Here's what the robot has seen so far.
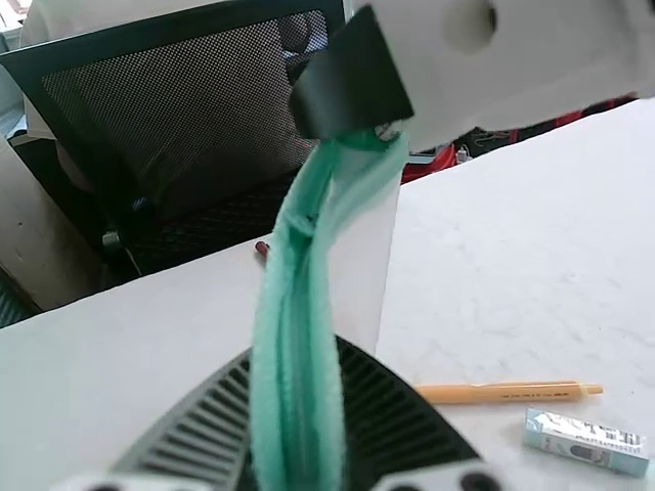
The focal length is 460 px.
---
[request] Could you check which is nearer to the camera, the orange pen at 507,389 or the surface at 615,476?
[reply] the surface at 615,476
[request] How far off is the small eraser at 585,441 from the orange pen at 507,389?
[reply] 5.1 cm
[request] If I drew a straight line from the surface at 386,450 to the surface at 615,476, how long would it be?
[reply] 21.3 cm
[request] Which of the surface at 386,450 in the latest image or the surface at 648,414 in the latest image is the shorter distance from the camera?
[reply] the surface at 386,450 in the latest image
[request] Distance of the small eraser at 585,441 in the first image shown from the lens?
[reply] 23.9 cm
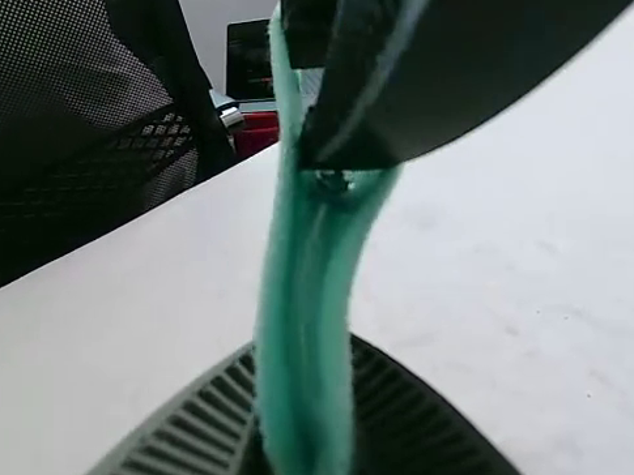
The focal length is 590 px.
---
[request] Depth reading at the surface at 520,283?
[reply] 34.0 cm
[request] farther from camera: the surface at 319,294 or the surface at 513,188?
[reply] the surface at 513,188
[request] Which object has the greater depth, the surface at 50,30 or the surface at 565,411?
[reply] the surface at 50,30
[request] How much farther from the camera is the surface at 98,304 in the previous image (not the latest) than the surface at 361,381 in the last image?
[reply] 34.1 cm
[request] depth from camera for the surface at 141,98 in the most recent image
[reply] 75.7 cm
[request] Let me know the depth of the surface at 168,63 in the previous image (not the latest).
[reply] 65.3 cm
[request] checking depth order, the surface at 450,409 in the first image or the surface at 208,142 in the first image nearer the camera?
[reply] the surface at 450,409 in the first image
